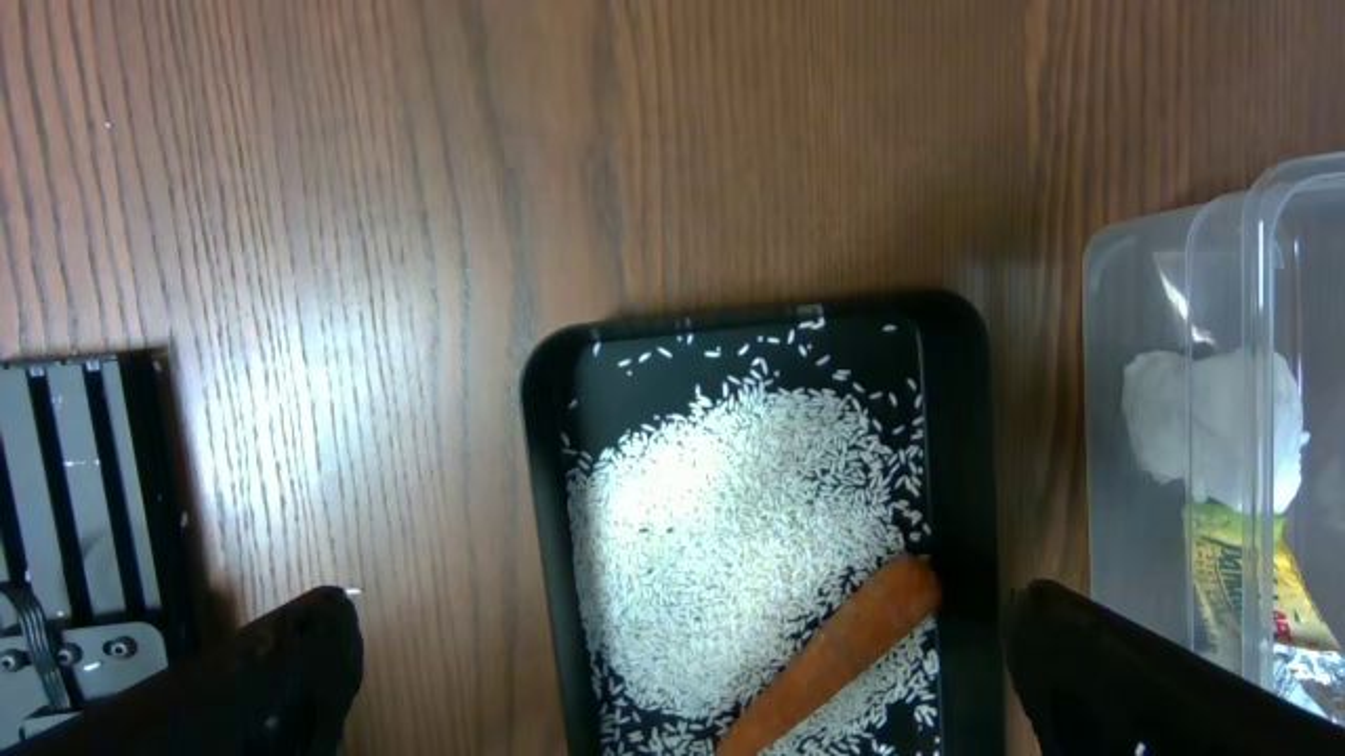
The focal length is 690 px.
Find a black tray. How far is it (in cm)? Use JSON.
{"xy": [543, 484], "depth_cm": 29.5}
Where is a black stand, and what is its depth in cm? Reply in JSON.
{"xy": [85, 528], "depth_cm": 26.3}
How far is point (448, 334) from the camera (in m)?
0.29
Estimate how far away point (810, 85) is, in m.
0.30
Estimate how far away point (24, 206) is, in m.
0.27
